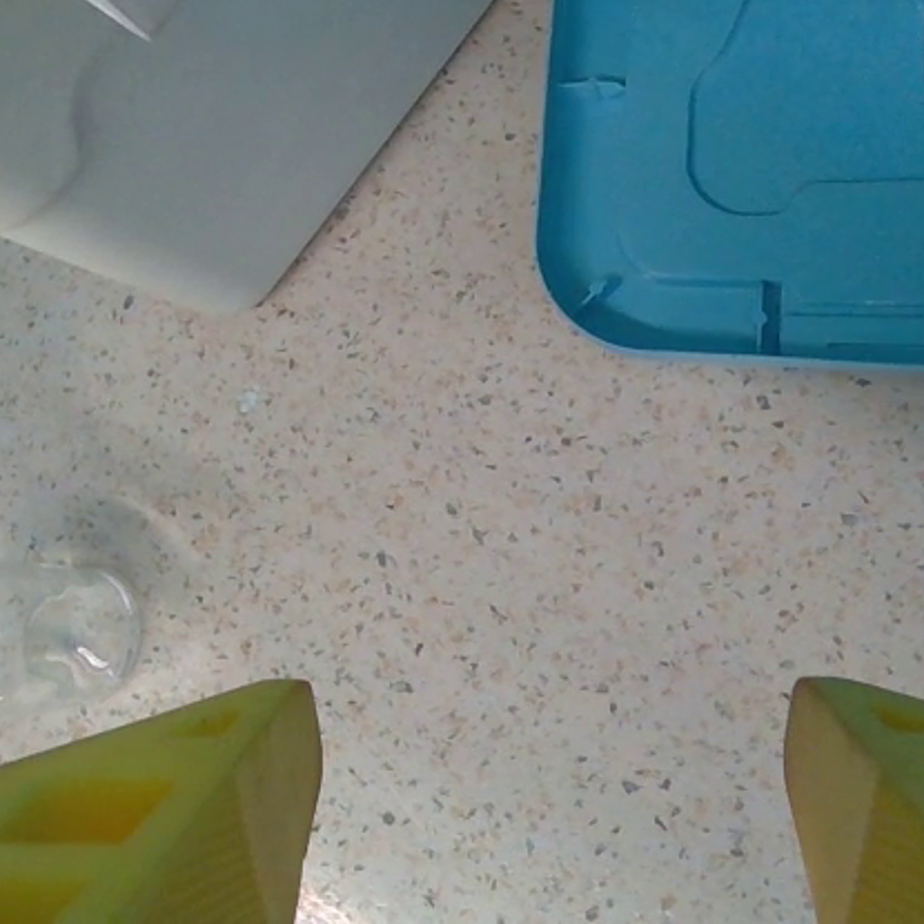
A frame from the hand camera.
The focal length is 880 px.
- With 12 o'clock as straight ahead, which is closer to the direction of the white bin seen at <136, 65> for a viewer in front of the camera looking back at it: 3 o'clock or 9 o'clock?
= 3 o'clock
- If this photo were flipped horizontally, would the blue lid seen at <893, 110> appear on the right or left side of the gripper?
= left
